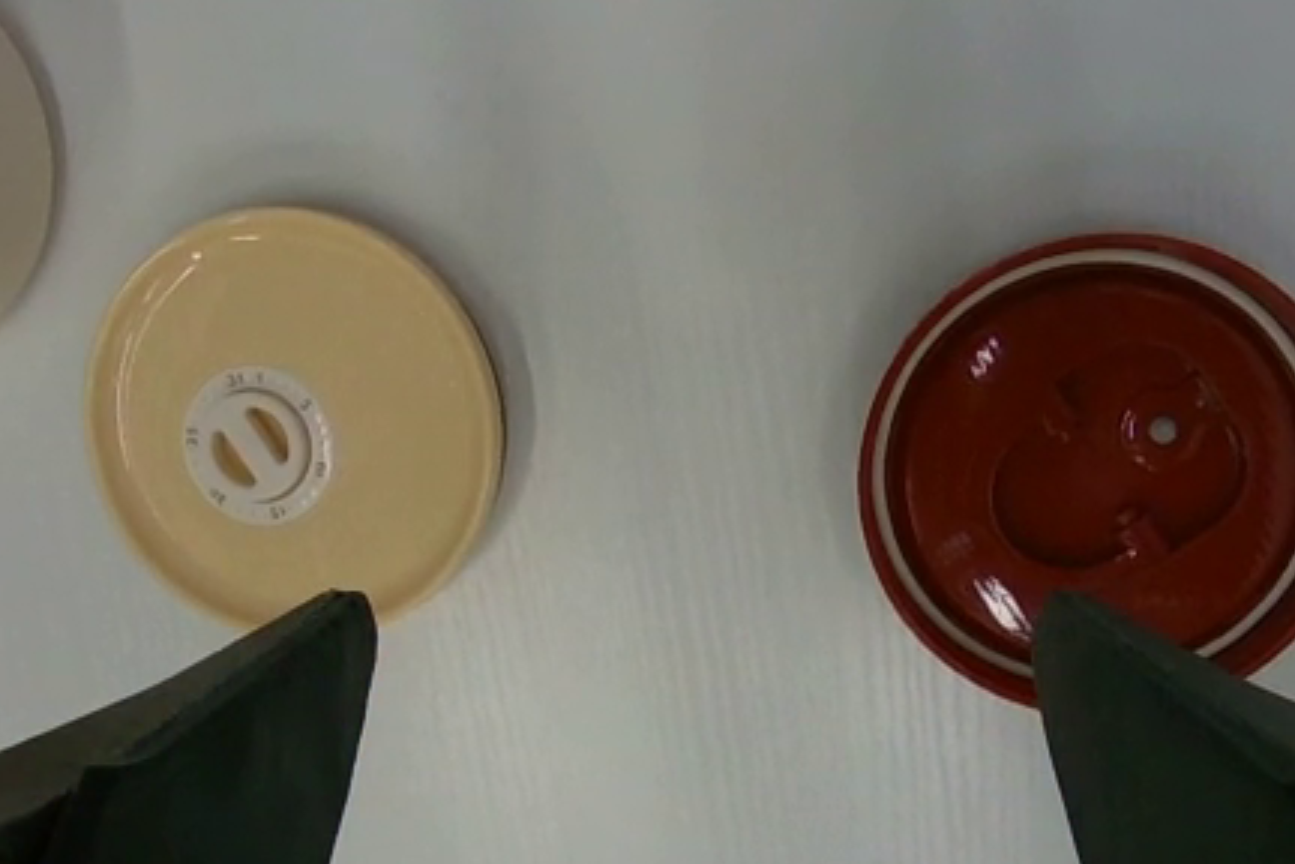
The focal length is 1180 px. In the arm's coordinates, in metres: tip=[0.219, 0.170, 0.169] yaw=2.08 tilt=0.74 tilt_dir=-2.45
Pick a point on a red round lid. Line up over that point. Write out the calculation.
Red round lid: at (1116, 421)
Where the gripper would land: (808, 459)
Error right in the picture ~ 0.075 m
Error up in the picture ~ 0.012 m
Picture right, in the arm's axes = (cos(yaw), sin(yaw)) = (cos(2.08), sin(2.08)) = (-0.487, 0.873)
Picture up, in the arm's axes = (-sin(yaw), cos(yaw)) = (-0.873, -0.487)
Move = error right * picture right + error up * picture up = 0.075 * (-0.487, 0.873) + 0.012 * (-0.873, -0.487) = (-0.047, 0.060) m
Goal = tip + move = (0.219, 0.170) + (-0.047, 0.060) = (0.172, 0.230) m
Length of the move = sqrt((-0.047)**2 + 0.060**2) = 0.076 m
Lined up already (within 0.02 m)? 0.076 >= 0.02, so no
